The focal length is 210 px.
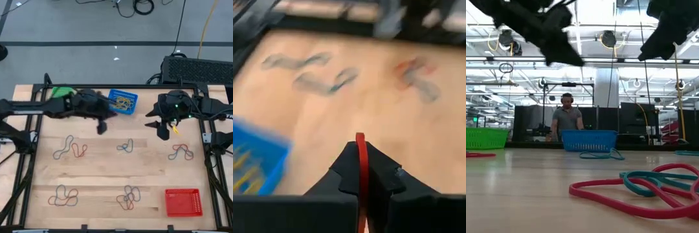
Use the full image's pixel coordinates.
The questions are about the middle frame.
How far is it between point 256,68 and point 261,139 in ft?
0.746

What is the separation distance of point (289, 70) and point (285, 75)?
1.6 centimetres

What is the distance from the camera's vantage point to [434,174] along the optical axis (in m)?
0.317

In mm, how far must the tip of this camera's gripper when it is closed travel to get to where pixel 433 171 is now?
249

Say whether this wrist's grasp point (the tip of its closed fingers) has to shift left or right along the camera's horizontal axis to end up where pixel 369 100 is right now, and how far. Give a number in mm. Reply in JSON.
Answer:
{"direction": "right", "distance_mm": 33}

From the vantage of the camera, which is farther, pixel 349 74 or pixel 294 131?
pixel 349 74

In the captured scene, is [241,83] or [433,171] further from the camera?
[241,83]

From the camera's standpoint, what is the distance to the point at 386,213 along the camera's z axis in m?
0.063

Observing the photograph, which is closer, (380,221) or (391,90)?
(380,221)

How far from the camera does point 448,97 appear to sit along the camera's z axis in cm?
41.8

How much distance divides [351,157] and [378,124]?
0.947 feet

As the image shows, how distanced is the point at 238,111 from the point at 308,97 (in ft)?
0.421

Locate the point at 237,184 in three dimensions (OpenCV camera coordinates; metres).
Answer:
(-0.154, 0.093, 0.279)

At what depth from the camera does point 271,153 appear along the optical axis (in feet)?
0.940

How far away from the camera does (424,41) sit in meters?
0.520

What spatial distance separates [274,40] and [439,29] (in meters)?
0.411

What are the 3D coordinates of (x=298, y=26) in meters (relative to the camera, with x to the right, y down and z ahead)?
(-0.130, -0.228, 0.529)

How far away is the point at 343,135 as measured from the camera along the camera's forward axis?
0.351 meters

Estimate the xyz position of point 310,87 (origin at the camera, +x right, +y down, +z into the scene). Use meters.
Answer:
(-0.079, -0.059, 0.417)

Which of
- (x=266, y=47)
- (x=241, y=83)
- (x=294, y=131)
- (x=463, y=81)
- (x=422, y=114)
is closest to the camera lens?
(x=294, y=131)

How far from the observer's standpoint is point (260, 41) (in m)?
0.503

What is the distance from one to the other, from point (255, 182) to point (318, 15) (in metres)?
0.464

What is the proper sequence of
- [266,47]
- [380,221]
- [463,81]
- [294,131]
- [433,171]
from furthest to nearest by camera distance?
[266,47] > [463,81] > [294,131] > [433,171] > [380,221]

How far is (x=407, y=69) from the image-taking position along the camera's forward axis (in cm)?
46.5

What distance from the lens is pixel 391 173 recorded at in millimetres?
71

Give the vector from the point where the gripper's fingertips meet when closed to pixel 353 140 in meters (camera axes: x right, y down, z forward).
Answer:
(0.002, 0.019, 0.237)

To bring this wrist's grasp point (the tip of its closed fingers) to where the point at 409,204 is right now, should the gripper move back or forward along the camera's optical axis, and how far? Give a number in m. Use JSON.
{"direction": "back", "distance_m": 0.062}
